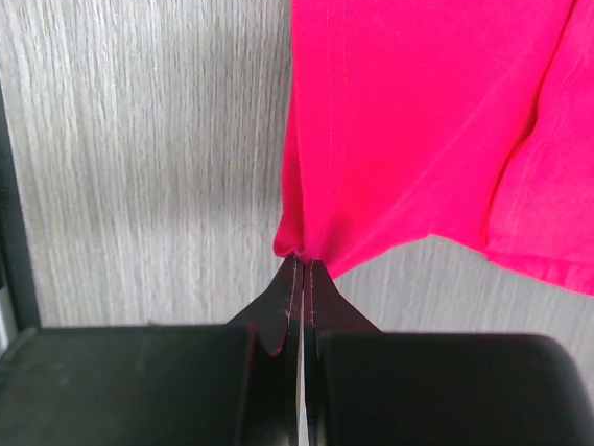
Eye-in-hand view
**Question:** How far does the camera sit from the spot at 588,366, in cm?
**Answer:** approximately 33.3 cm

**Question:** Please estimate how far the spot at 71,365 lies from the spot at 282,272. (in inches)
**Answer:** approximately 3.7 in

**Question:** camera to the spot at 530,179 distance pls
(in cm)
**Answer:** approximately 24.6 cm

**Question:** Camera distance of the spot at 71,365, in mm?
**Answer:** approximately 34 mm

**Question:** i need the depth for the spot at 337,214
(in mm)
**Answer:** approximately 222 mm

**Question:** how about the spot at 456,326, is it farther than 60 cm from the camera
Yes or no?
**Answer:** no

